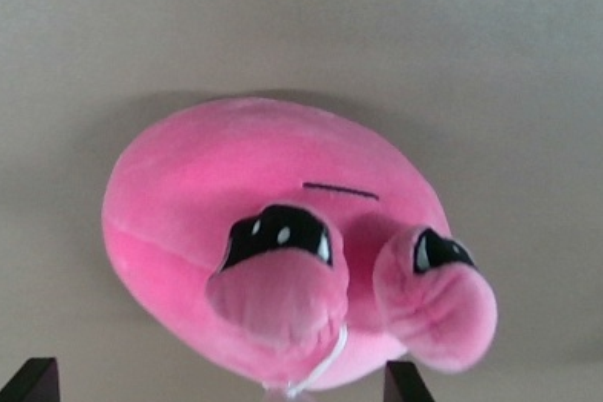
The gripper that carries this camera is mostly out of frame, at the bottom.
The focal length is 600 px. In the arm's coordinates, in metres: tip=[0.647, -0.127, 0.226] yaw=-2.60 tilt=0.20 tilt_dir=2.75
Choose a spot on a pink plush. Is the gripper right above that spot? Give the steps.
Pink plush: pixel (272, 229)
Going straight down, the gripper lands at: (211, 304)
Error right in the picture ≈ 0.024 m
Error up in the picture ≈ 0.026 m
Picture right, in the arm's axes = (cos(yaw), sin(yaw)) = (cos(-2.60), sin(-2.60)) = (-0.857, -0.516)
Picture up, in the arm's axes = (-sin(yaw), cos(yaw)) = (0.516, -0.857)
Move = error right * picture right + error up * picture up = 0.024 * (-0.857, -0.516) + 0.026 * (0.516, -0.857) = (-0.007, -0.035) m
Target = tip + move = (0.647, -0.127) + (-0.007, -0.035) = (0.640, -0.162) m
Distance to move = sqrt((-0.007)^2 + (-0.035)^2) = 0.036 m
Lined up (within 0.02 m)? 0.036 >= 0.02, so no
